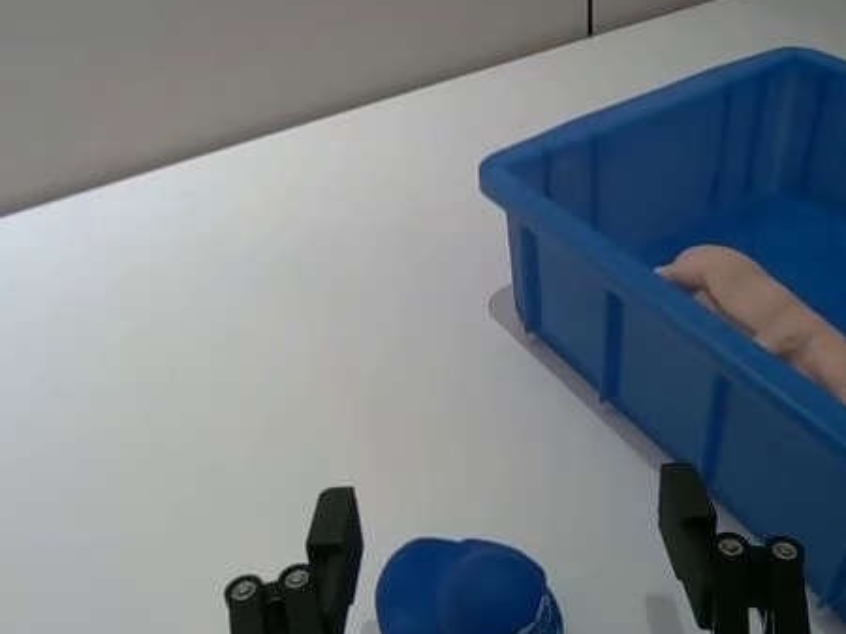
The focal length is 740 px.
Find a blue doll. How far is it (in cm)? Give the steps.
Position in the image: (465, 606)
Endpoints: (377, 616), (547, 581)
Apparent size = sqrt((547 - 377)**2 + (616 - 581)**2) = 174 px
Actual size ~ 4.2 cm
Depth = focal length * actual size / apparent size = 740 * 4.2 / 174 = 17.9 cm
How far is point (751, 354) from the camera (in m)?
0.18
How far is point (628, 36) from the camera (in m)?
0.55
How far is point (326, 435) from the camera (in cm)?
25.9
